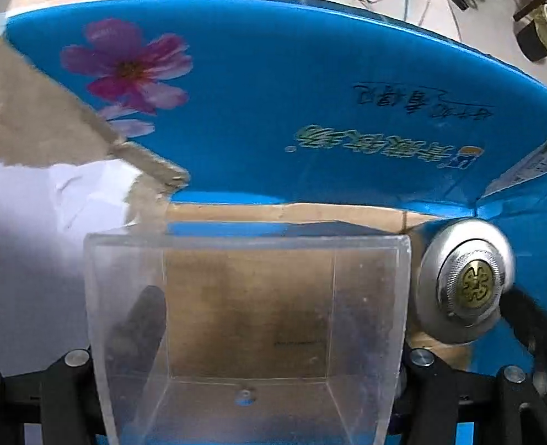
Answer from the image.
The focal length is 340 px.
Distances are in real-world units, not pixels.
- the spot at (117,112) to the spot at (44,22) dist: 50 millimeters
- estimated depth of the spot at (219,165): 162 millimeters
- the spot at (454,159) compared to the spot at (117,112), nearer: the spot at (117,112)
